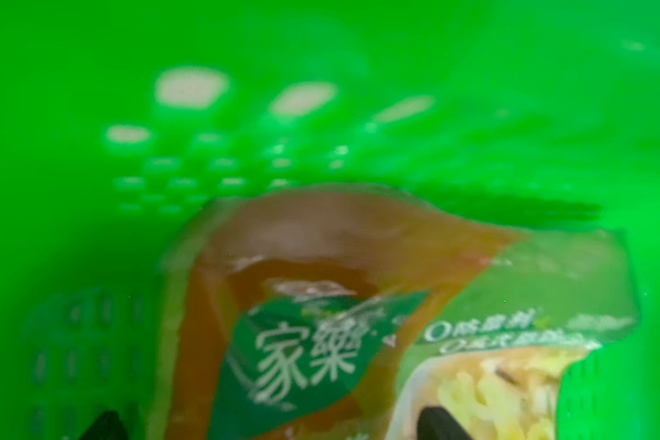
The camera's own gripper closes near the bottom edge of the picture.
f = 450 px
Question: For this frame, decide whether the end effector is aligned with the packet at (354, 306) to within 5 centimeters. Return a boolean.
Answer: True

